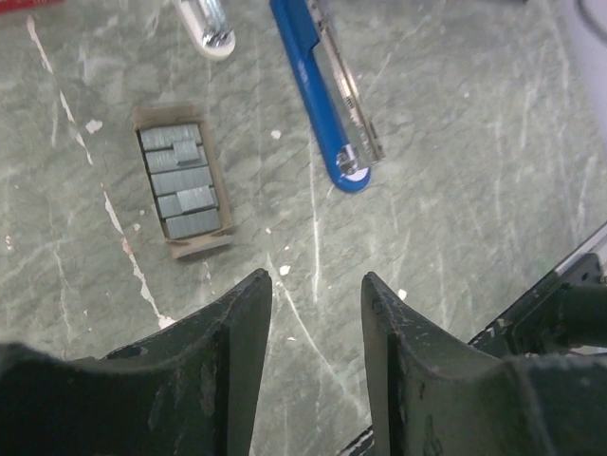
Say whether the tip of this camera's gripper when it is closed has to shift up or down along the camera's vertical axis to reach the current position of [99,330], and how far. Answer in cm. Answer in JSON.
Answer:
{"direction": "down", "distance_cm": 3.6}

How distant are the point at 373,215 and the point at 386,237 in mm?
22

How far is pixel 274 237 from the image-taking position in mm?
281

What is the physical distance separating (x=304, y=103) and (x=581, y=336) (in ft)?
1.17

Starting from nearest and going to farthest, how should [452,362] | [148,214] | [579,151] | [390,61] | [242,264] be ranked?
1. [452,362]
2. [148,214]
3. [242,264]
4. [390,61]
5. [579,151]

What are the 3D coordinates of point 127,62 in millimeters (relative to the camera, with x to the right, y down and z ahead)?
(-104, -98, 249)

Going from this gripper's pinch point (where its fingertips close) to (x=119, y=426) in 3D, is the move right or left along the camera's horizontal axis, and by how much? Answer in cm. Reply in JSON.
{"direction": "left", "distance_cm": 2.7}

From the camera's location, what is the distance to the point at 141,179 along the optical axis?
0.804ft

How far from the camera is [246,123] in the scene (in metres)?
0.28

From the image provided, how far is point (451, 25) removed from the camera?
1.322 feet

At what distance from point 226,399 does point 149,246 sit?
17.4 centimetres

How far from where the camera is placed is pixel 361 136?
11.21 inches

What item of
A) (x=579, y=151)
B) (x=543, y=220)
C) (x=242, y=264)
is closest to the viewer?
(x=242, y=264)

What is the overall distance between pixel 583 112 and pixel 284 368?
1.704 feet

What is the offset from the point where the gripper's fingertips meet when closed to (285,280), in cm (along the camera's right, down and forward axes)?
(-1.6, 1.7, 13.2)

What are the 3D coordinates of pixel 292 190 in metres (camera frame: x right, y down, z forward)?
(-0.007, -0.026, 0.292)

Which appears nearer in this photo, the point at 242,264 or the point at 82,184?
the point at 82,184

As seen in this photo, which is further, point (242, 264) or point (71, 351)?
point (242, 264)

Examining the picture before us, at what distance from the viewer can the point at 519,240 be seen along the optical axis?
414mm

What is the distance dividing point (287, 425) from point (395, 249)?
0.15 m

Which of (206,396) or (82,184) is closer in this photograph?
(206,396)

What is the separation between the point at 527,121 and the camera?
1.473 ft

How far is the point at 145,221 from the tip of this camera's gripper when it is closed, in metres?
0.14

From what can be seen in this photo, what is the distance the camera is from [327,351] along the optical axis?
0.29 metres

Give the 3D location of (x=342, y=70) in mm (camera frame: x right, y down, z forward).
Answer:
(28, -112, 292)

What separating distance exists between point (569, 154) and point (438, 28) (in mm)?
244

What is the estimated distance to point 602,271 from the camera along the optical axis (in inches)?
18.75
